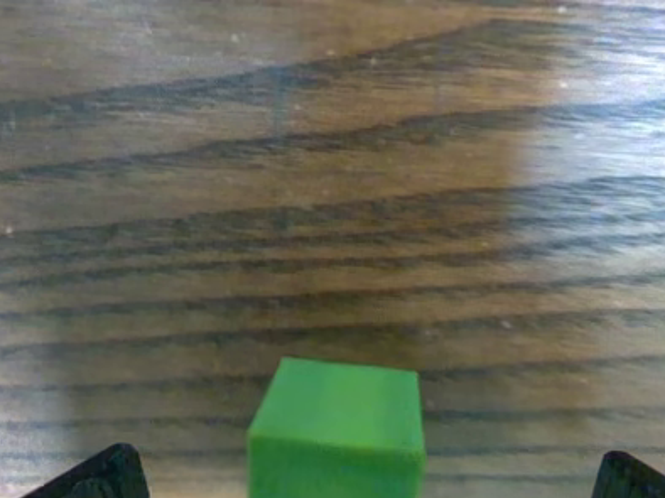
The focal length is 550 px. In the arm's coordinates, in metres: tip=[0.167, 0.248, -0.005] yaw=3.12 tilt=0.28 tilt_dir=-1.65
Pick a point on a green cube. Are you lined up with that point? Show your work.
Green cube: pixel (333, 468)
Where the gripper would land: (371, 473)
Error right in the image ≈ -0.004 m
Error up in the image ≈ 0.010 m
Image right, in the arm's axes = (cos(yaw), sin(yaw)) = (cos(3.12), sin(3.12)) = (-1.000, 0.022)
Image up, in the arm's axes = (-sin(yaw), cos(yaw)) = (-0.022, -1.000)
Move = error right × image right + error up × image up = -0.004 × (-1.000, 0.022) + 0.010 × (-0.022, -1.000) = (0.004, -0.010) m
Goal = tip + move = (0.167, 0.248) + (0.004, -0.010) = (0.171, 0.238) m
Distance to move = √(0.004² + (-0.010)²) = 0.011 m
Lined up (within 0.02 m)? 0.011 < 0.02, so yes
